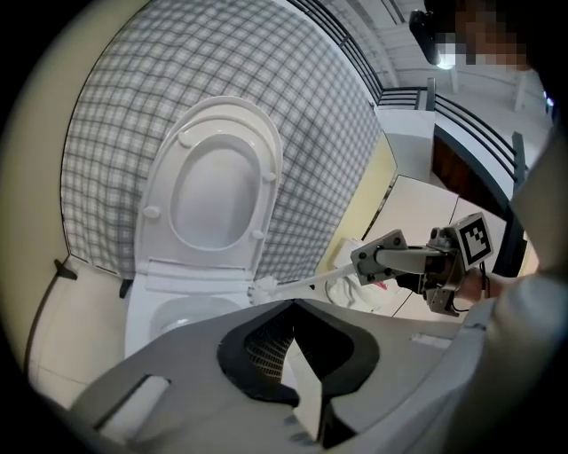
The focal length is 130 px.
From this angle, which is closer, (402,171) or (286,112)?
(286,112)

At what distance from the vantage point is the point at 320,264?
1.34 metres

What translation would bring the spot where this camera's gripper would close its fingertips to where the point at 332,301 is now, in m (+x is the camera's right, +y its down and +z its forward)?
(0.468, 0.709, 1.136)

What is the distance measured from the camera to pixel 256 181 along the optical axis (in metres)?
0.40

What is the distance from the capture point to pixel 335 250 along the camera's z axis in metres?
1.37

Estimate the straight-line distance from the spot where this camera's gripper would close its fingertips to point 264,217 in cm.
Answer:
34.1

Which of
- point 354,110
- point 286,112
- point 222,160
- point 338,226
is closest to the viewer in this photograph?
point 222,160

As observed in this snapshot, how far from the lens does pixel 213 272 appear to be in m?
0.38

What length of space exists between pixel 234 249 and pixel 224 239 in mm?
56

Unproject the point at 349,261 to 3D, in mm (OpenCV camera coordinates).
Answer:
(585, 306, 1163)

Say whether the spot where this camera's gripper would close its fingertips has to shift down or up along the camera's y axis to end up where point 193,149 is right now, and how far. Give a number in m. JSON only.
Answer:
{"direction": "up", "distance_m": 0.239}

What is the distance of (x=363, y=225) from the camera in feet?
4.88

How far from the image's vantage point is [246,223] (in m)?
0.41

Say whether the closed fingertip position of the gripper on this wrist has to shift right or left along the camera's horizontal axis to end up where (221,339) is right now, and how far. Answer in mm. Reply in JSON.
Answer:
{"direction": "left", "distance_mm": 39}

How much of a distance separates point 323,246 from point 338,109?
1.06 metres

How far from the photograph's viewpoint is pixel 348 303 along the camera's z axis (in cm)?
116.8

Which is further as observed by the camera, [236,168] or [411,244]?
[411,244]

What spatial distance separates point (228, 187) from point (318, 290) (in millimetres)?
1312

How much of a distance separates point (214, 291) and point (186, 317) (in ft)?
0.47

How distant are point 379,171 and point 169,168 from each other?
5.319 feet

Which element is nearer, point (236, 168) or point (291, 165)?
point (236, 168)

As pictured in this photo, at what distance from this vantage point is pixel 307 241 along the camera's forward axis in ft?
3.38

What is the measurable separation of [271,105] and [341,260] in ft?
4.24

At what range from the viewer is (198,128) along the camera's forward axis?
242 millimetres

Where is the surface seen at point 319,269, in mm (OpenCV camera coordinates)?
(347, 432, 1362)

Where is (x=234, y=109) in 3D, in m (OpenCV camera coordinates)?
(-0.140, -0.326, 0.283)

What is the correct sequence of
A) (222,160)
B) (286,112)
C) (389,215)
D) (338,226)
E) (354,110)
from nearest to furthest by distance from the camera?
(222,160) < (286,112) < (354,110) < (338,226) < (389,215)
